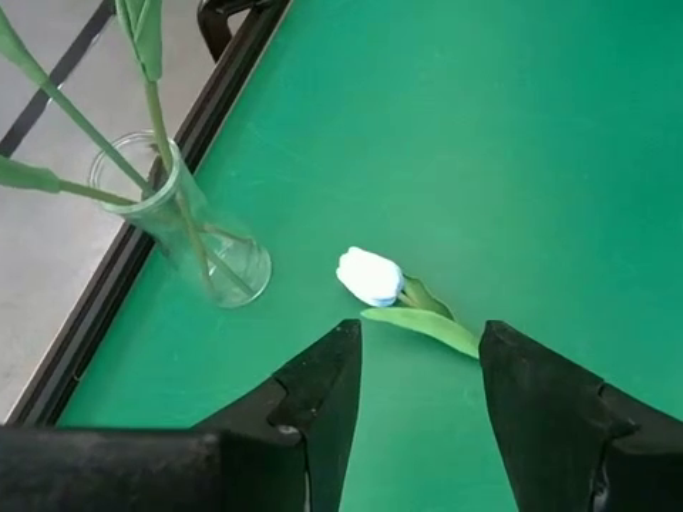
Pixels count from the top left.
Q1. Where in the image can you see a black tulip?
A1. I can't tell, because I don't see any black tulip.

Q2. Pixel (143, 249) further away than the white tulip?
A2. yes

